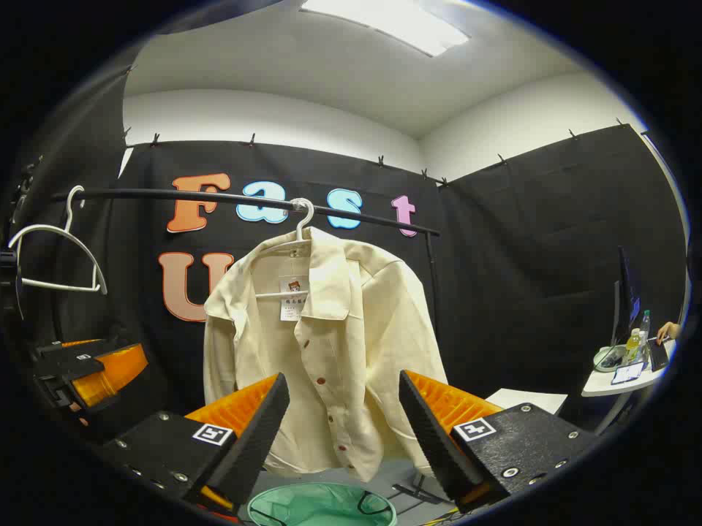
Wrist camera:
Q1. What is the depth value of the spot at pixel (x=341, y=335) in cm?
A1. 37

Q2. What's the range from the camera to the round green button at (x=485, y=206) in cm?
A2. No round green button visible

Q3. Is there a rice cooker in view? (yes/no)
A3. No

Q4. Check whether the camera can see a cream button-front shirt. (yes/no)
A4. Yes

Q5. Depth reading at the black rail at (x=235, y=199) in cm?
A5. 38

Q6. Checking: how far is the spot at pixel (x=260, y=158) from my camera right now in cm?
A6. 109

